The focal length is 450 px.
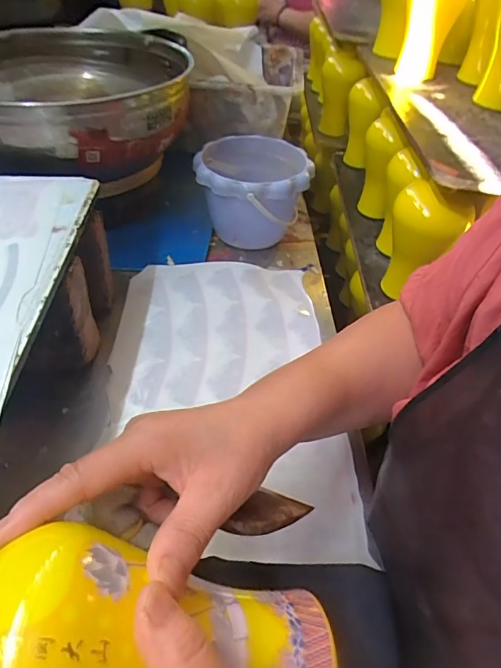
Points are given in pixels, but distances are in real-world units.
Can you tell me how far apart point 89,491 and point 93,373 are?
10.39 inches

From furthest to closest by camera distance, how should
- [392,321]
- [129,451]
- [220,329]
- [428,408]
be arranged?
[220,329], [392,321], [428,408], [129,451]

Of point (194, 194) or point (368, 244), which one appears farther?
point (368, 244)

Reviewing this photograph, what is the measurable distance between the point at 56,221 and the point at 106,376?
0.530 ft

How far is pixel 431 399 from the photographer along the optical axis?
278 mm

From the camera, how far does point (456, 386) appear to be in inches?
10.21

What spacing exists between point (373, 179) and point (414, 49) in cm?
20.3

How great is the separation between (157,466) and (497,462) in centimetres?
16.7

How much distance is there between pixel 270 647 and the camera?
0.211 meters

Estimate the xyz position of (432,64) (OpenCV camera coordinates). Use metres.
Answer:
(0.297, -0.440, 0.733)

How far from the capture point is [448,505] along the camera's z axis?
9.29 inches

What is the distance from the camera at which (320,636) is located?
22.3 centimetres

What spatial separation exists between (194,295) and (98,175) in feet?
0.632

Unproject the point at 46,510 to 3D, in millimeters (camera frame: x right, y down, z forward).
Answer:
(-94, 82, 208)

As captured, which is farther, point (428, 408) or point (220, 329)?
point (220, 329)

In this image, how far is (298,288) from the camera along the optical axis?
1.929 feet

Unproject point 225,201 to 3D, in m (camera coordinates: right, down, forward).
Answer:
(-0.032, -0.167, 0.568)

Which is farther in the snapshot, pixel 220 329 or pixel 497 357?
pixel 220 329

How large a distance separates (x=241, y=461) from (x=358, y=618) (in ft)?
0.399

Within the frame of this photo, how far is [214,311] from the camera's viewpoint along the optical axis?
0.541 meters

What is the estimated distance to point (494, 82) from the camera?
66.1 centimetres

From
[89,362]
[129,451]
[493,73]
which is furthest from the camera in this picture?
[493,73]

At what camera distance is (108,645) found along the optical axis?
6.72 inches
